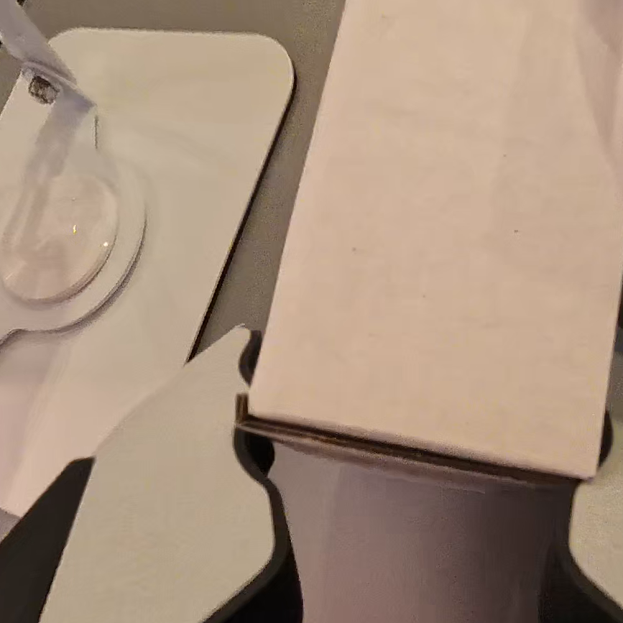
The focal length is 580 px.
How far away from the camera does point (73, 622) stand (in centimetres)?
6.8

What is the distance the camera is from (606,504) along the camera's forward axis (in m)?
0.07

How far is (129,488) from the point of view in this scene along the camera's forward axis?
0.284 feet

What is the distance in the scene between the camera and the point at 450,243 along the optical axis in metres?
0.08

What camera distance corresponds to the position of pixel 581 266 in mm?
78

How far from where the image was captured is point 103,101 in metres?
0.32

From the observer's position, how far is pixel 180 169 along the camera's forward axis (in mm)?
279
